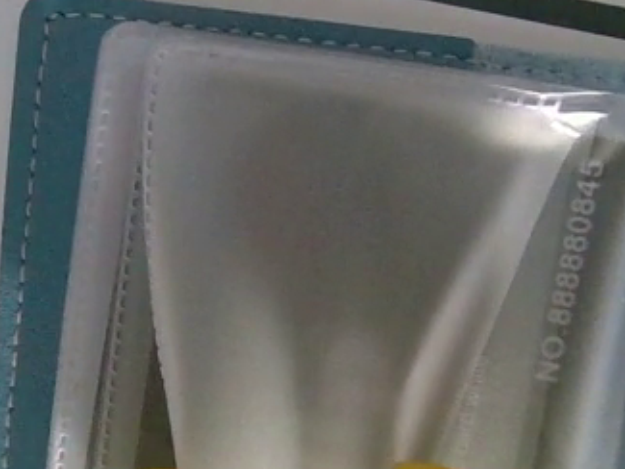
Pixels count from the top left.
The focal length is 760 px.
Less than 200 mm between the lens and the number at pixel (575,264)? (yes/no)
Yes
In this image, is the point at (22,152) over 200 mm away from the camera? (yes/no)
No
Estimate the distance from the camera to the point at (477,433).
99 mm
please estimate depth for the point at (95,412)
99 mm
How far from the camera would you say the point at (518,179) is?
92 mm
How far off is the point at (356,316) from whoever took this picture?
91 mm
